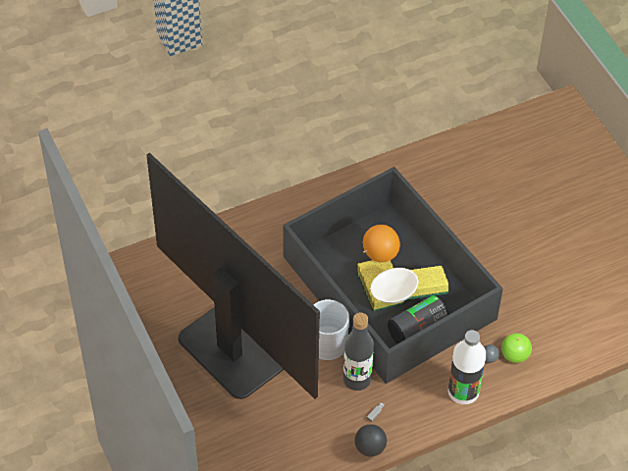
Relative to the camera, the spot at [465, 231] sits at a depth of 12.1 feet.
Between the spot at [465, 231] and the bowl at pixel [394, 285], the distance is 0.9 feet.
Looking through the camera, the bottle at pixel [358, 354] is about 10.9 feet away.
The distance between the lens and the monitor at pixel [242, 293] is 10.8 feet.
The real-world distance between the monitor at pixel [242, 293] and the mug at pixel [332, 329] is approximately 1.0 feet.
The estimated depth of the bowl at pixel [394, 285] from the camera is 11.5 feet.
